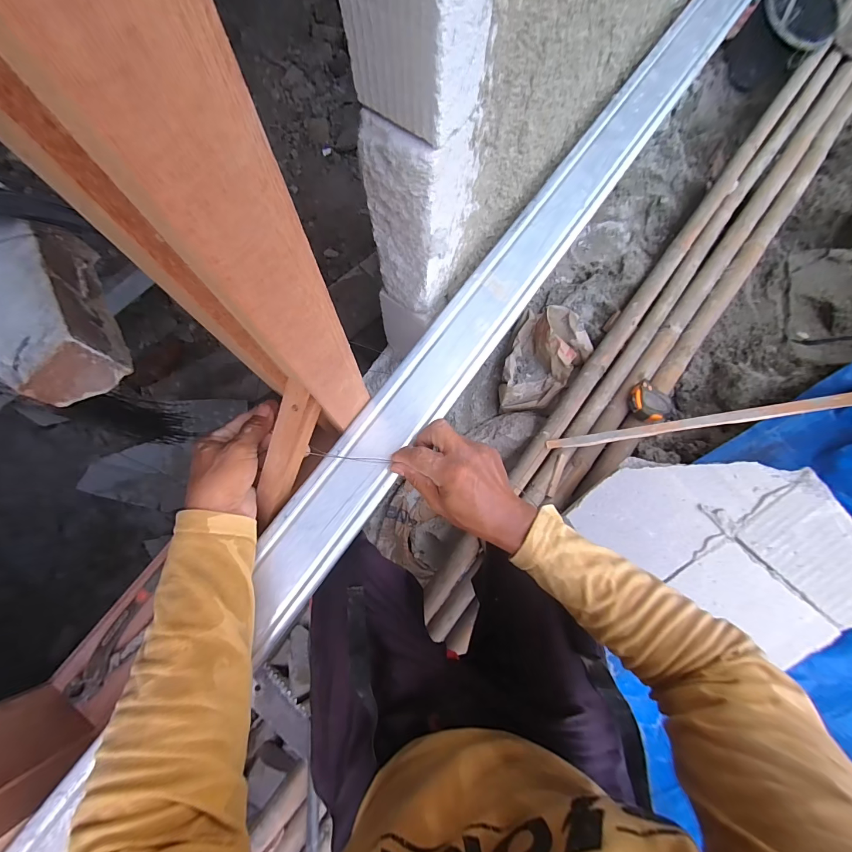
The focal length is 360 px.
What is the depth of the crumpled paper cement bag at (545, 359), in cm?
99.3
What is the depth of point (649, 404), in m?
0.84
